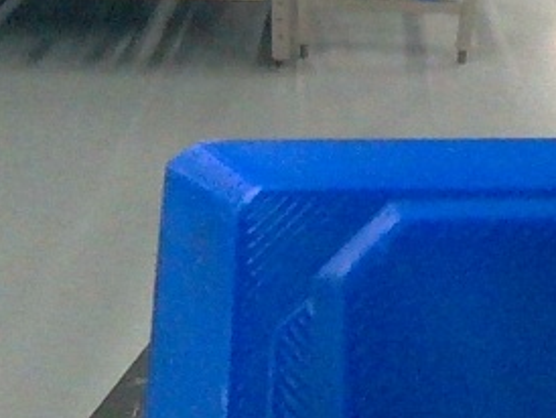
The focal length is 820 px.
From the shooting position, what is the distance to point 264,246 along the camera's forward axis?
64 mm

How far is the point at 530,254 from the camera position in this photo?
0.061 m

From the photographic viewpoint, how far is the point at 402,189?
63mm

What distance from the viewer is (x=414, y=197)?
0.063 metres

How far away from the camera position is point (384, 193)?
0.207 ft
